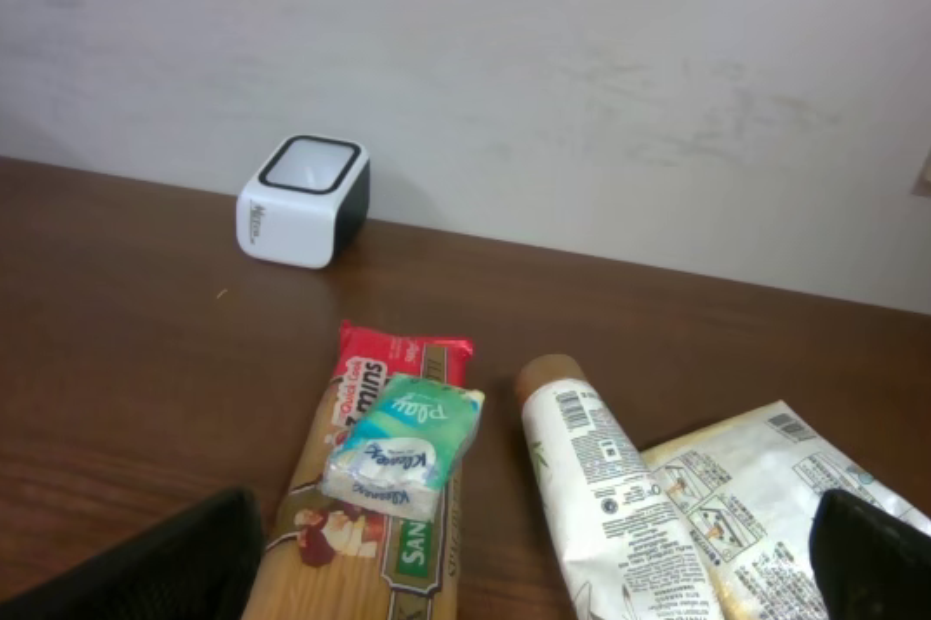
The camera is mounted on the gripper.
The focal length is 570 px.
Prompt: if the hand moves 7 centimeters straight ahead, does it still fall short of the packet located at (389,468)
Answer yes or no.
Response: Yes

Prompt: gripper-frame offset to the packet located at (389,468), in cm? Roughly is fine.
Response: Left: 6 centimeters, then down: 9 centimeters, then forward: 12 centimeters

